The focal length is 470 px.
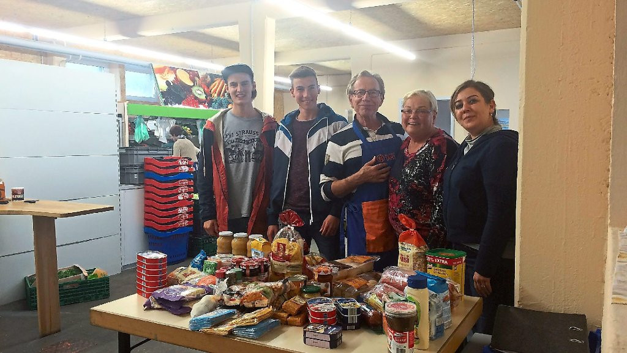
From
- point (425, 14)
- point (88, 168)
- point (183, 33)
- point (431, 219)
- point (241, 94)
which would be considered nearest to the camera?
point (431, 219)

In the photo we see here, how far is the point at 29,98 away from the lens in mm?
4855

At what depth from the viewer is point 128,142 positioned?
6.14 metres

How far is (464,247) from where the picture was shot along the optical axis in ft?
7.54

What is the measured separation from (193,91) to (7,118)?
8.99 feet

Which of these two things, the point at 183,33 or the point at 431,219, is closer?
the point at 431,219

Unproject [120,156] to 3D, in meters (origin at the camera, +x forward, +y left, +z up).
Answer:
(5.96, 2.45, 0.26)

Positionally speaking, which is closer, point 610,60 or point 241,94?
point 610,60

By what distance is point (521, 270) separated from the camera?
1.96 meters

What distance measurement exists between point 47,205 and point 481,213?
3.58 m

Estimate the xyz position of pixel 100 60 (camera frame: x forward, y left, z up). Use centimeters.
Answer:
(724, 329, 179)

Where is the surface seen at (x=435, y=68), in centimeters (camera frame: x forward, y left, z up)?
(1099, -285, 254)

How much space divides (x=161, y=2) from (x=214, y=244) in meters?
4.14

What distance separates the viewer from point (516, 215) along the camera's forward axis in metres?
2.01

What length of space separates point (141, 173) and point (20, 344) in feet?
9.28

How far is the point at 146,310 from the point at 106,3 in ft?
24.8

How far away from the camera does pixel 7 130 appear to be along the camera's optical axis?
4.68 meters

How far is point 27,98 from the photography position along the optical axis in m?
4.83

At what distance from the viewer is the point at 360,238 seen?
2.70 meters

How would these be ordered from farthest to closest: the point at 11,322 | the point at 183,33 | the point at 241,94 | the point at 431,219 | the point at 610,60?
the point at 183,33 > the point at 11,322 > the point at 241,94 > the point at 431,219 > the point at 610,60

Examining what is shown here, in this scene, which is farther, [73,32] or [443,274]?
[73,32]

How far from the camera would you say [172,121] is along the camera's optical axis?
6.82 metres

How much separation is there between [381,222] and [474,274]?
23.8 inches
